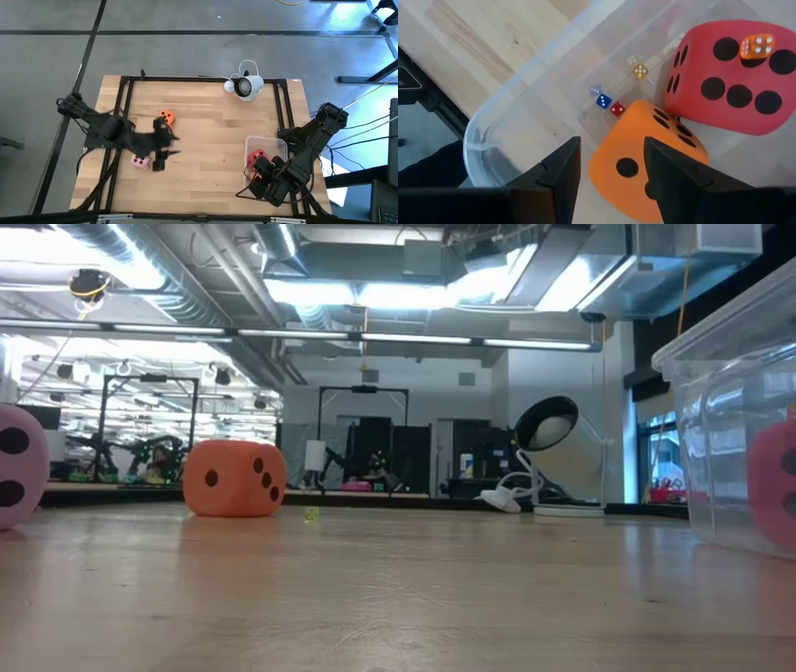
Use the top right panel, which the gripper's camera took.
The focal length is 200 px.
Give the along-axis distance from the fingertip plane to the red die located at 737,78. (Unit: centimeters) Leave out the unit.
4.6
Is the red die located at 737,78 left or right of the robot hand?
right
